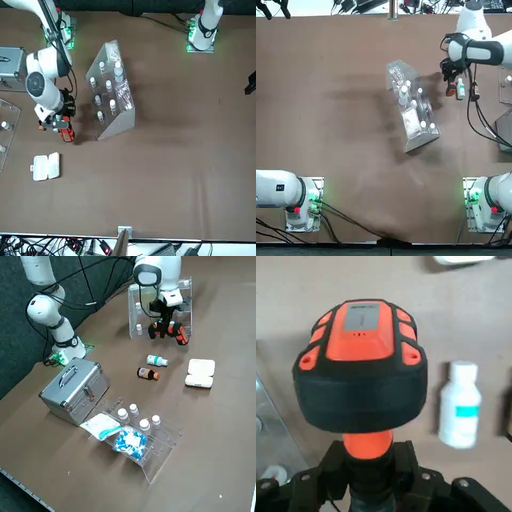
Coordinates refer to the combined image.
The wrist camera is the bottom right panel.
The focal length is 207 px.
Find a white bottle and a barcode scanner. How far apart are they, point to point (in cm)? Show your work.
White bottle: pixel (458, 405), depth ≈ 23.6 cm
Barcode scanner: pixel (360, 362), depth ≈ 8.0 cm
Gap across the image ≈ 9.8 cm
Depth gap = 23.6 − 8.0 = 15.6 cm
Total distance = √(gap across the image² + depth gap²) = √(9.8² + 15.6²) = 18.4 cm
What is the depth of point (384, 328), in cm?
9.9
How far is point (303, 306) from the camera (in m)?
0.238
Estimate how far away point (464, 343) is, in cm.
25.5
